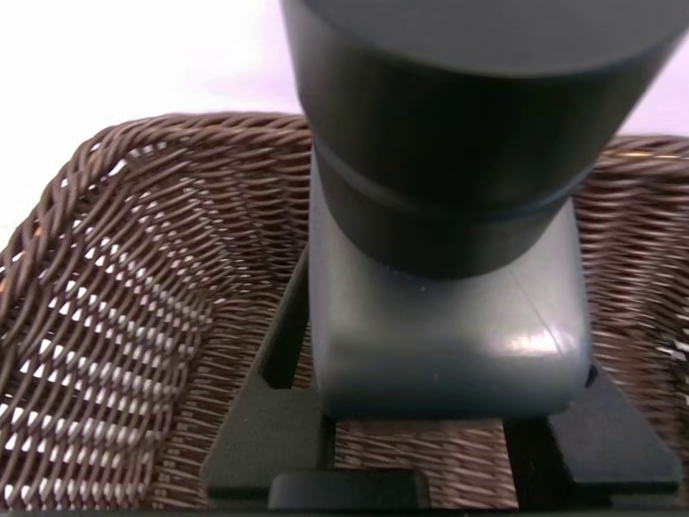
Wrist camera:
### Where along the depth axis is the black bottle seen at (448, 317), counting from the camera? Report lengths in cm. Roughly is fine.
Estimated at 7 cm.

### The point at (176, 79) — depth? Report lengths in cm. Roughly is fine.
The camera is 20 cm from the point at (176, 79).

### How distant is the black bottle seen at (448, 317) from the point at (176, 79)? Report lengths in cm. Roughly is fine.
18 cm

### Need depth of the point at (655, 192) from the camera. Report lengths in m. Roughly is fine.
0.16 m.

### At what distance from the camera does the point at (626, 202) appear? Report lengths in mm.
168 mm.

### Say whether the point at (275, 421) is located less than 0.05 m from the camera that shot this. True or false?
false

